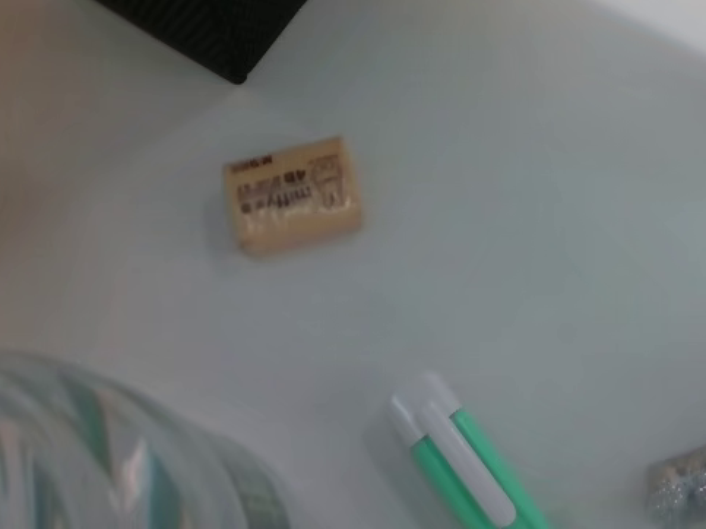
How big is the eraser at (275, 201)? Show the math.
Physical span ≈ 3.2 cm
Opposite edges: (231, 213), (356, 181)
Span in the image = √((356 - 231)² + (213 - 181)²) = 129 px
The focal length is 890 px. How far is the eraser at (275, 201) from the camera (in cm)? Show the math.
Distance = focal length · physical span / span in the image = 890 · 3.2 / 129 = 22.1 cm
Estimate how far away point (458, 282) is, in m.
0.226
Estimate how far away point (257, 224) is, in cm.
21.9
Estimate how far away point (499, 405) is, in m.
0.214
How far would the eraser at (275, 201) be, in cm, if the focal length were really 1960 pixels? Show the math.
Distance = focal length · physical span / span in the image = 1960 · 3.2 / 129 = 48.6 cm
